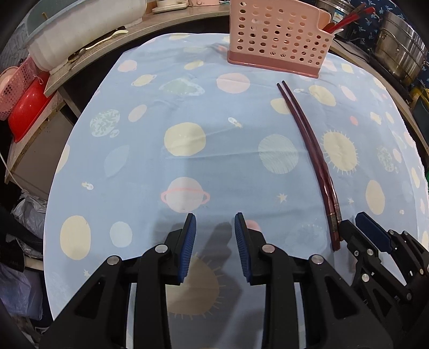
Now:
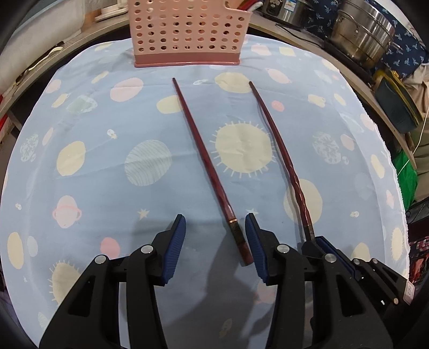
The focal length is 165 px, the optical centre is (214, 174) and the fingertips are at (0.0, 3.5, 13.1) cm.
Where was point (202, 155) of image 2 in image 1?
[317, 153]
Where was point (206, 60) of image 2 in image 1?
[294, 70]
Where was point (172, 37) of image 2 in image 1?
[271, 43]
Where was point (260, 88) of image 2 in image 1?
[339, 103]
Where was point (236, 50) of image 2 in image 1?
[318, 65]
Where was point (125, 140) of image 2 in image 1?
[251, 130]
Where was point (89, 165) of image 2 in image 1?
[214, 148]
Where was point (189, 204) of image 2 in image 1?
[313, 193]
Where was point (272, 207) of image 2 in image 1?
[360, 199]
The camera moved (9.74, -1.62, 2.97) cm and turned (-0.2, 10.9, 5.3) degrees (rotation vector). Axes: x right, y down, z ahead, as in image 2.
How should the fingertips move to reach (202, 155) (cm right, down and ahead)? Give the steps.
In image 1: (317, 153)
Lens distortion: too large to triangulate
Depth by eye ≈ 15.5 cm
Right of the camera = (x - centre x) * depth / focal length = (202 - 214) * 15.5 / 165 = -1.1 cm
Down from the camera = (y - centre y) * depth / focal length = (155 - 174) * 15.5 / 165 = -1.8 cm
Offset = (right, down, depth) - fingertips = (-1.1, -1.8, 15.5) - (0.0, 3.5, 13.1) = (-1.1, -5.3, 2.4) cm
Between the fingers? no
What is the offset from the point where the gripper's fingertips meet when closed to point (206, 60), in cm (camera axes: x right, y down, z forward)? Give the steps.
In image 1: (294, 70)
Lens distortion: too large to triangulate
Depth by eye ≈ 22.7 cm
Right of the camera ≈ -1.4 cm
Down from the camera ≈ -18.8 cm
Offset = (right, down, depth) - fingertips = (-1.4, -18.8, 22.7) - (0.0, 3.5, 13.1) = (-1.4, -22.3, 9.6) cm
Between the fingers? no
